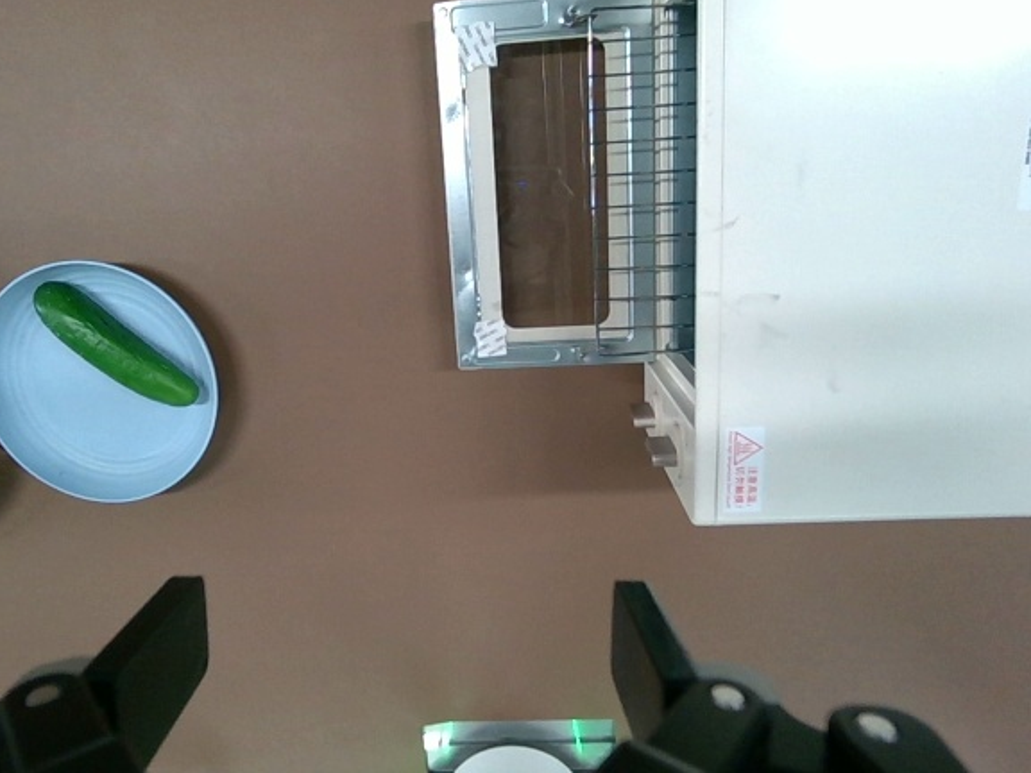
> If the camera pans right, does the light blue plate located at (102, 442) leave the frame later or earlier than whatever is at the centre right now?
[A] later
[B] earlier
B
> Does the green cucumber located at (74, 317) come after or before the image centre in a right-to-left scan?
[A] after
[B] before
A
